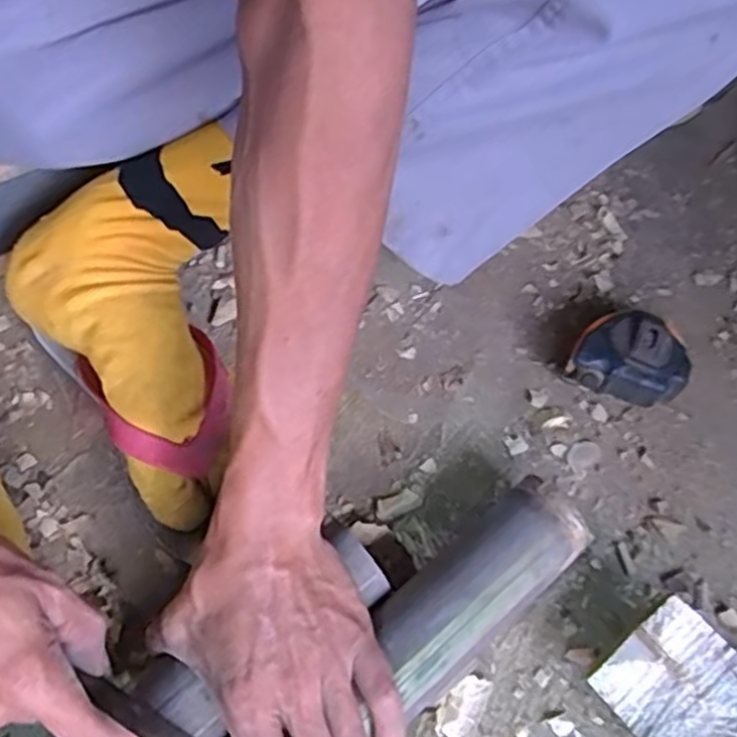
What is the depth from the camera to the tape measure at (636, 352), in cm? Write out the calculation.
Edge pixels: (579, 338), (690, 375)
Real size parallel to the image plane ≈ 7.6 cm
Apparent size = √((690 − 579)² + (375 − 338)²) = 117 px
Focal length ≈ 750 px
Depth = focal length × real size ÷ apparent size = 750 × 7.6 ÷ 117 = 48.7 cm
